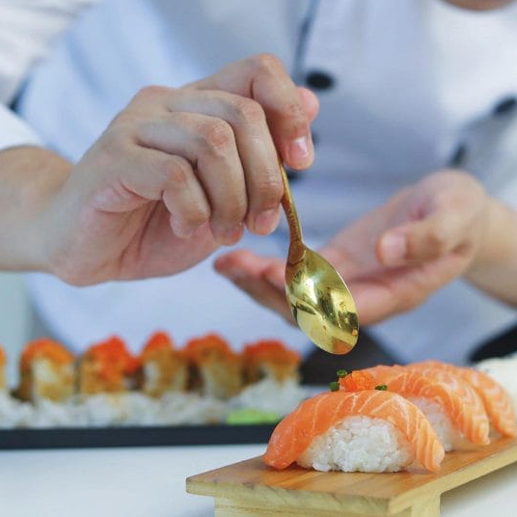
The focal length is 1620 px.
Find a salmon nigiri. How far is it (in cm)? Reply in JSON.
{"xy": [356, 434], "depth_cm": 65.4}
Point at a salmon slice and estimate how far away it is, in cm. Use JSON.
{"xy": [342, 409], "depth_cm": 66.2}
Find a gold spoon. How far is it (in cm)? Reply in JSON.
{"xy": [316, 290], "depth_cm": 73.6}
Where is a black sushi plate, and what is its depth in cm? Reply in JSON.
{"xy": [31, 437], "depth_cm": 82.2}
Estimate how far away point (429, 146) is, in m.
1.094
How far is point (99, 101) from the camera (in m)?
1.156
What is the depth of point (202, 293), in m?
1.156
